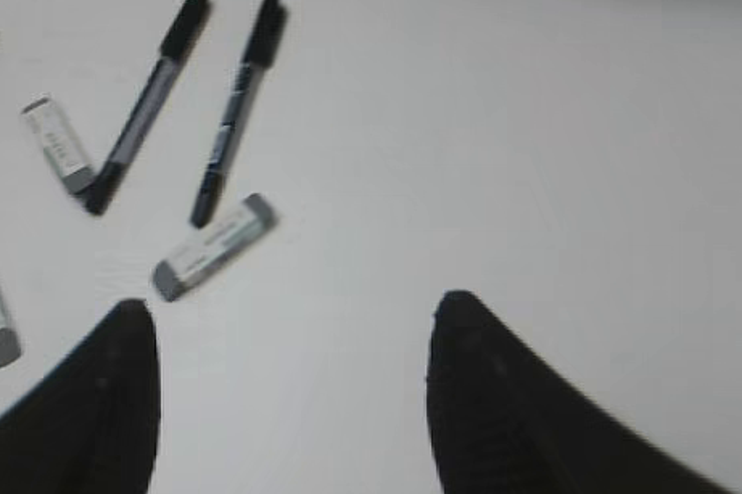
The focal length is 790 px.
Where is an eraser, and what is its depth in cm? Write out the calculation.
Pixel: (213, 247)
Edge pixels: (156, 289), (268, 205)
Apparent size = √((268 - 156)² + (289 - 205)²) = 140 px
Physical size ≈ 6.1 cm
Distance from the camera = focal length × physical size / apparent size = 790 × 6.1 / 140 = 34.4 cm
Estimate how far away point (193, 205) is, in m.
0.36
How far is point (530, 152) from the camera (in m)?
0.35
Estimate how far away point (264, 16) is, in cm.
39.4
